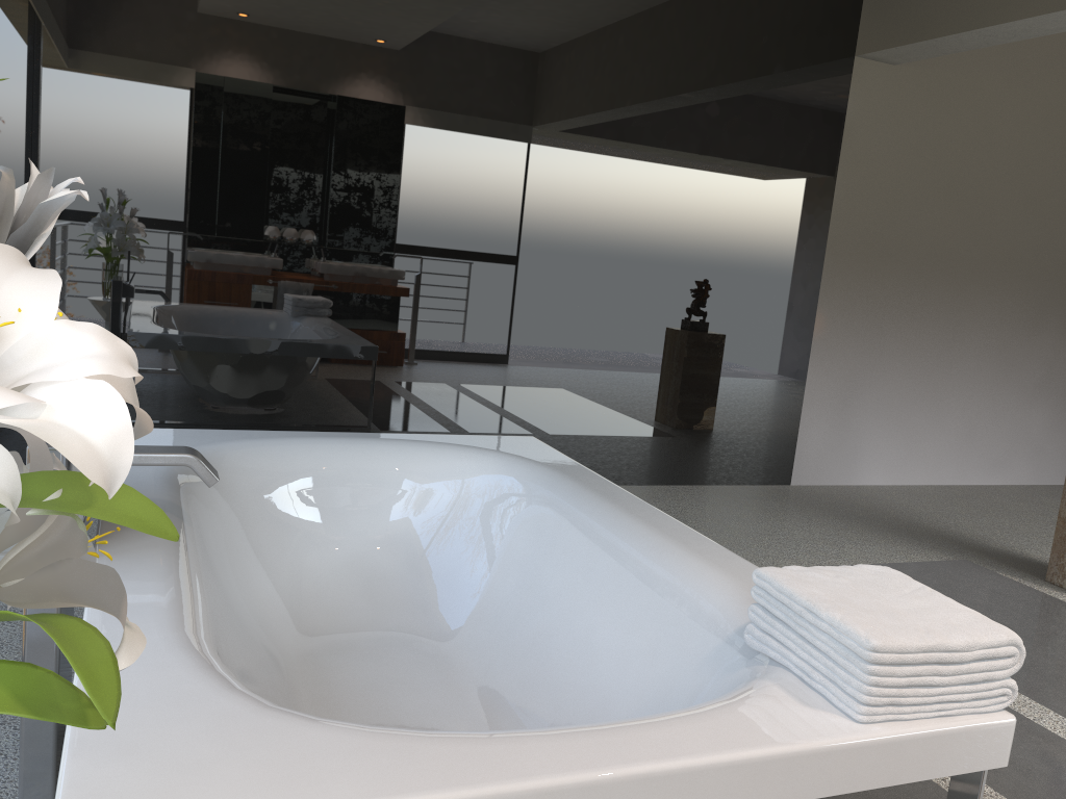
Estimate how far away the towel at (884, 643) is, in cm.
152.3
